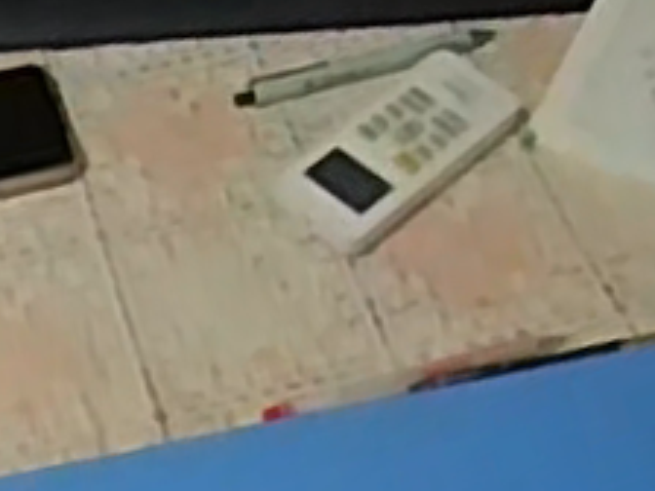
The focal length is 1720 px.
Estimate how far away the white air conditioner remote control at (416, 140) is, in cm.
83.3
